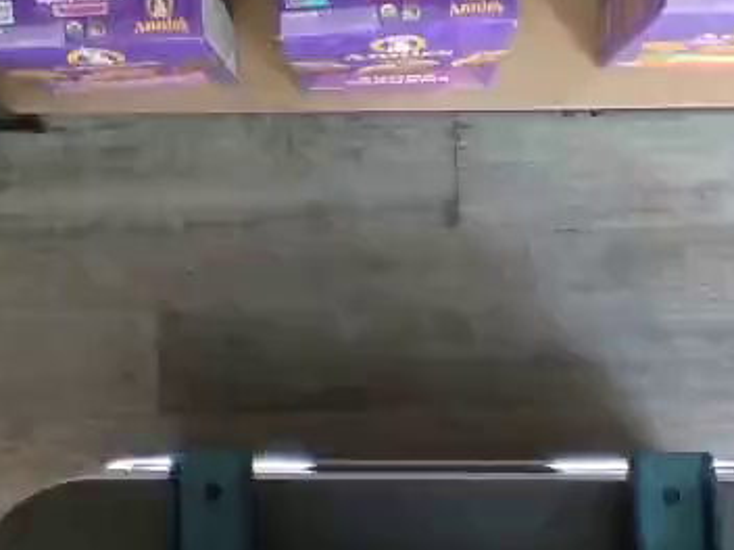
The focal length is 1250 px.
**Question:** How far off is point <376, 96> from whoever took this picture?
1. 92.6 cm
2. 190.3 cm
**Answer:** 1.

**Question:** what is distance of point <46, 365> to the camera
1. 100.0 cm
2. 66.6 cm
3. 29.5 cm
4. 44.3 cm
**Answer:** 1.

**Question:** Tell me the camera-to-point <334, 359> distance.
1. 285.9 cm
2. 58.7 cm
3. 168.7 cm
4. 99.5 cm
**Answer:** 4.

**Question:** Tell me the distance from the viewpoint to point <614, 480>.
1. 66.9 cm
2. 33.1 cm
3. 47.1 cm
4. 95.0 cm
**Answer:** 1.

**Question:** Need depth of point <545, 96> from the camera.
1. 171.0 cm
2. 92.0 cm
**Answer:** 2.

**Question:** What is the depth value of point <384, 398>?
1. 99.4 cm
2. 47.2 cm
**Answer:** 1.

